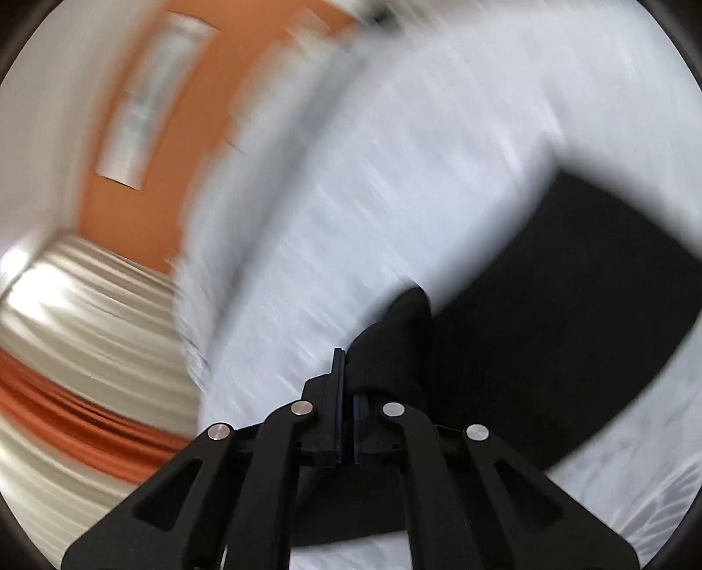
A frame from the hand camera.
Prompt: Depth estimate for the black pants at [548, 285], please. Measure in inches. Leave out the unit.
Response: 4.8

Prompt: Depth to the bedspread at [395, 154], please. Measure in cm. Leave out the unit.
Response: 31.3

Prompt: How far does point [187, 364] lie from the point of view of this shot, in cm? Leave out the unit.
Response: 106.5

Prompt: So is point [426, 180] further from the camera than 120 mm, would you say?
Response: yes

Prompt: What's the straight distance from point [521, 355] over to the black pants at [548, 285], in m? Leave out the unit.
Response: 0.043

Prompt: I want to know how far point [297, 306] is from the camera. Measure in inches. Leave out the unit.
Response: 15.5

